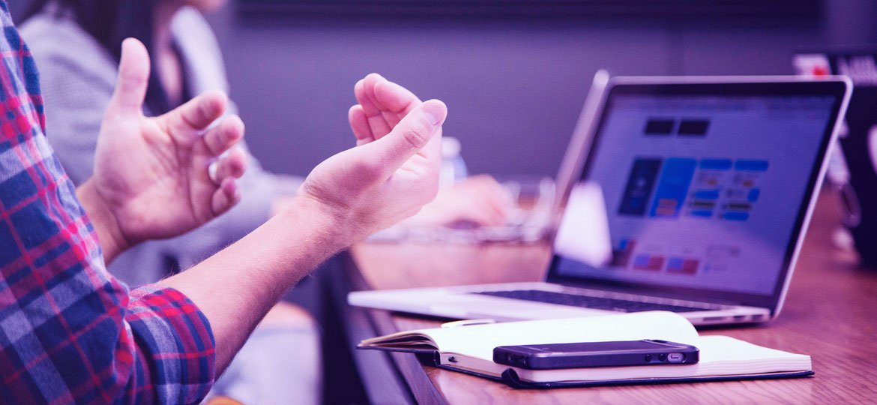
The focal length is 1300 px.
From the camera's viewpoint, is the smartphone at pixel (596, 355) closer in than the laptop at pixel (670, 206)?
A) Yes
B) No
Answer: A
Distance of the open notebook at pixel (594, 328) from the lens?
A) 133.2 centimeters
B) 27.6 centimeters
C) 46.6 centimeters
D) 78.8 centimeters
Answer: D
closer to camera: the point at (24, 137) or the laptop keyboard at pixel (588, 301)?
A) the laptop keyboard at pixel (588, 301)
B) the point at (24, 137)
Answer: B
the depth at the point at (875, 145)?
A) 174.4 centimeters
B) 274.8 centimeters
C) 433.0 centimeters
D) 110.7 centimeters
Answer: D
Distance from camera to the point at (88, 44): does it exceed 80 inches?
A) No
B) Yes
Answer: A
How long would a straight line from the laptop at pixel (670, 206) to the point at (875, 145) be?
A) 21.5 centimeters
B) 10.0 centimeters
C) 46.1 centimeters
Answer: A
